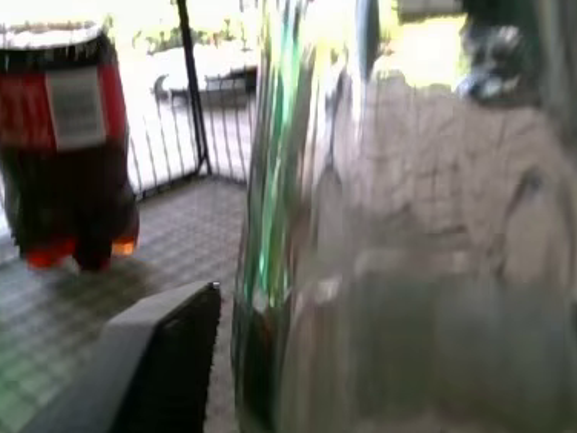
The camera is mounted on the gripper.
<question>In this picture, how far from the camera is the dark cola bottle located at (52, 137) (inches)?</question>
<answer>Looks like 11.2 in.</answer>
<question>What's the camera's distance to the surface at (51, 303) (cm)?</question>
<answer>Approximately 29.9 cm.</answer>
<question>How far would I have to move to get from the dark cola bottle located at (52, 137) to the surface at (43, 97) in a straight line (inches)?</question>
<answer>Best guess: 0.7 in.</answer>
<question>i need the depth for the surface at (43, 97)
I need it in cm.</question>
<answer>Around 27.6 cm.</answer>
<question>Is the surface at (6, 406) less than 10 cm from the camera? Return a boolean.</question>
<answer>false</answer>
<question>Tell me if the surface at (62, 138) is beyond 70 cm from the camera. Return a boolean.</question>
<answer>false</answer>
